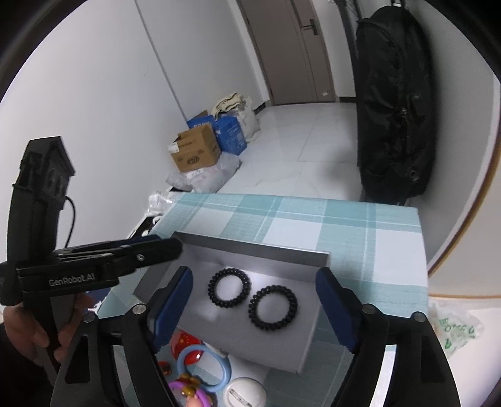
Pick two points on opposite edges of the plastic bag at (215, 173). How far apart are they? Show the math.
True size ≈ 43.4 cm
Endpoints: (178, 189), (240, 163)
Size in the image = √((240 − 178)² + (189 − 163)²) = 67 px
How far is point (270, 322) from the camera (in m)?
0.17
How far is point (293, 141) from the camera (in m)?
1.34
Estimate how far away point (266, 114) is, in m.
2.02
